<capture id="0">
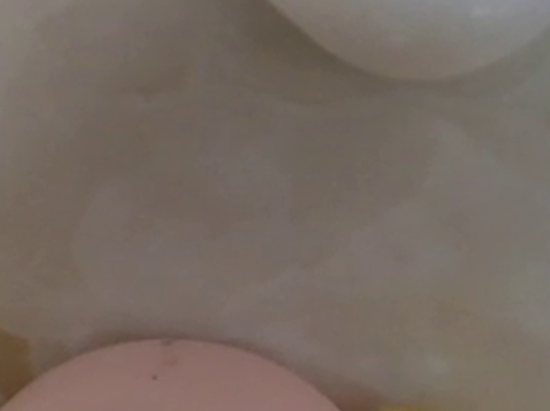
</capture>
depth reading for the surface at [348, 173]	8.7 cm
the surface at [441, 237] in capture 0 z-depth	9.1 cm
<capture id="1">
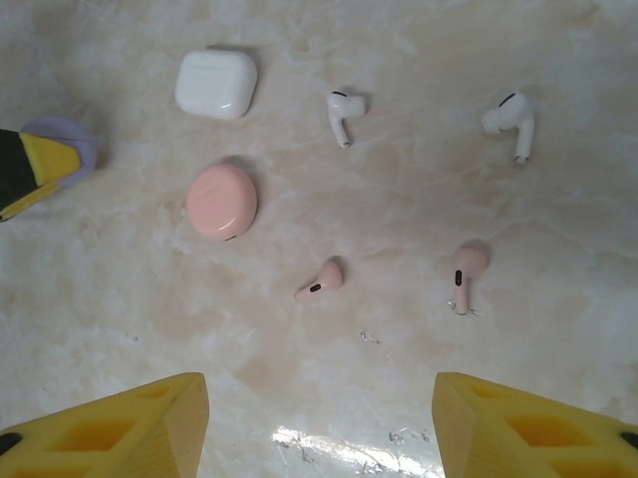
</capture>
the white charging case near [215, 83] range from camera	25.5 cm
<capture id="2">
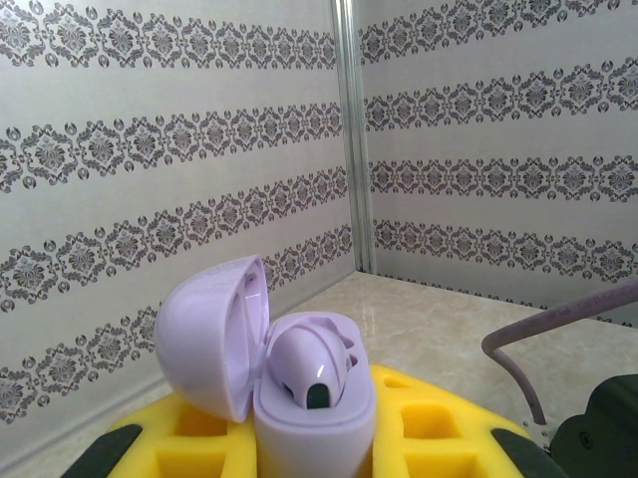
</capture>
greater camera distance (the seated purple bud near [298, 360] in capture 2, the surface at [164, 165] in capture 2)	the surface at [164, 165] in capture 2
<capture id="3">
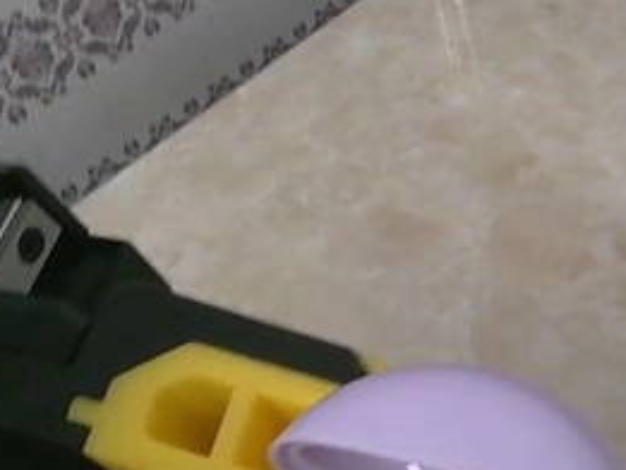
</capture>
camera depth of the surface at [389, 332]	52.3 cm
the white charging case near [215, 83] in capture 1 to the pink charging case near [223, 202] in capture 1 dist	8.0 cm
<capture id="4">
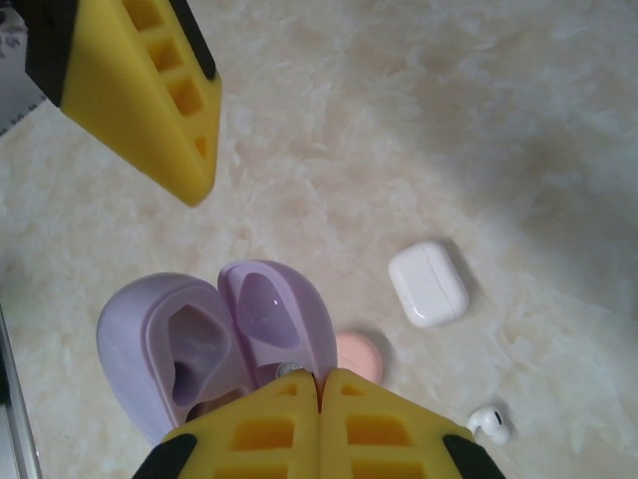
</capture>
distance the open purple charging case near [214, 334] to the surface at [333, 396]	2.9 cm
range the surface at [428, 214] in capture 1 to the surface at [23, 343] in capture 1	36.4 cm
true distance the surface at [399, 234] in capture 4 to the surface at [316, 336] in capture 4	23.9 cm
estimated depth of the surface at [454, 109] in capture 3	64.5 cm
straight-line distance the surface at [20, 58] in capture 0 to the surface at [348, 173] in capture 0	3.7 cm
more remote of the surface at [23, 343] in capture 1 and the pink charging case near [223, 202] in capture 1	the surface at [23, 343] in capture 1
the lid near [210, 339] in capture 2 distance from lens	5.7 cm
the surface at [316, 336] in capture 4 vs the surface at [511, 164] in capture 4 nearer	the surface at [316, 336] in capture 4
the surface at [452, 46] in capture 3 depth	69.6 cm
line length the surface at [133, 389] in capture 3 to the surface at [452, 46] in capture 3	59.9 cm
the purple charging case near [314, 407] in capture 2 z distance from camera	5.9 cm
